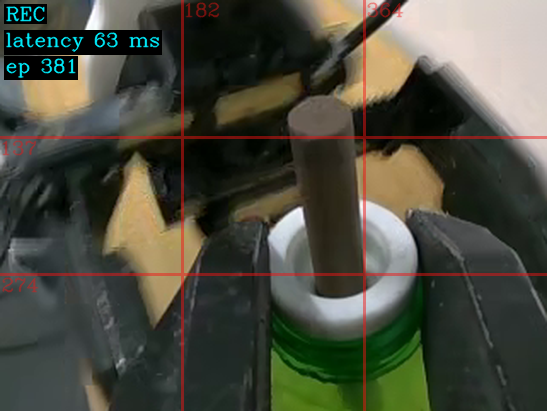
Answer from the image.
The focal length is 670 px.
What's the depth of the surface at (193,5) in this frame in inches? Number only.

6.0

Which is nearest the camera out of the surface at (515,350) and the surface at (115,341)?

surface at (515,350)

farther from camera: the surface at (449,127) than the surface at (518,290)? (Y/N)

Y

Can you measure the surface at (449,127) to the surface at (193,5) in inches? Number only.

2.6

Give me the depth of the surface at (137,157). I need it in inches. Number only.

5.9

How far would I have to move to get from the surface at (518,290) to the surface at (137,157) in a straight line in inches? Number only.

3.8

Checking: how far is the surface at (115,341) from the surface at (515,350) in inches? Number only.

2.6

